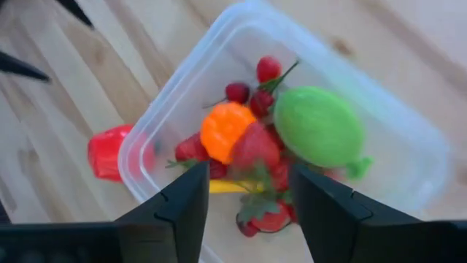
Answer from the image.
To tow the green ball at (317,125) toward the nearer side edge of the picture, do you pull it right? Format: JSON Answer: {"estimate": "yes"}
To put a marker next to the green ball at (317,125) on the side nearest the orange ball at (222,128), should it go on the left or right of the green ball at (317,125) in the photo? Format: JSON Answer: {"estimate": "left"}
